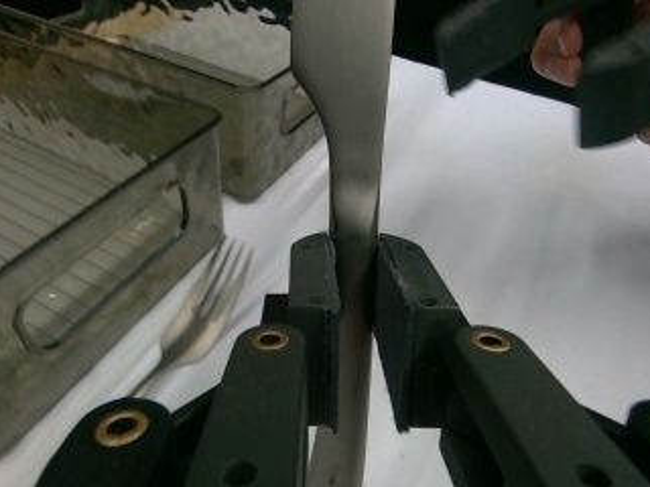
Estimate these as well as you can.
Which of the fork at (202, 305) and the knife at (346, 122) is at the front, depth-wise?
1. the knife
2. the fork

1. the knife

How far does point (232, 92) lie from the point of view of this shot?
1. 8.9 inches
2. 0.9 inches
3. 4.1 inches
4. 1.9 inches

1. 8.9 inches

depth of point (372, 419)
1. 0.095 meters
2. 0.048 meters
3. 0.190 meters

3. 0.190 meters

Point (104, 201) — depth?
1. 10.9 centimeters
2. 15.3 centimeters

2. 15.3 centimeters

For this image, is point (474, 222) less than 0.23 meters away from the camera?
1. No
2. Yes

1. No

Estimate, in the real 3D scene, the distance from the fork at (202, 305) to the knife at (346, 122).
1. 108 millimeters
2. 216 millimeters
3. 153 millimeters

3. 153 millimeters

